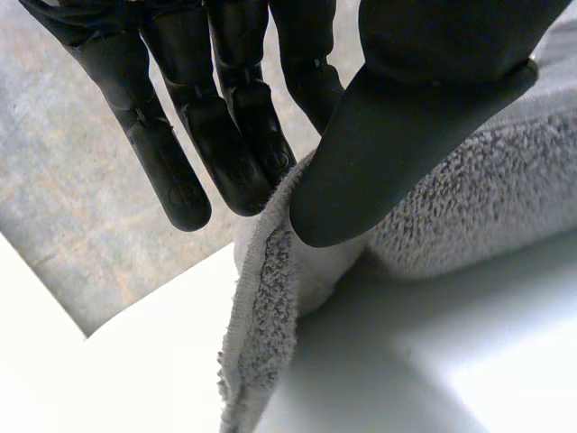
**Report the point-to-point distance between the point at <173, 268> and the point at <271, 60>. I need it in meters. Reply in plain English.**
Roughly 0.386m.

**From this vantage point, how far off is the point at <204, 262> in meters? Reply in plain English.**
0.582m from the camera.

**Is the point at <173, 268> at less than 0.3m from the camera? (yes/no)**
No

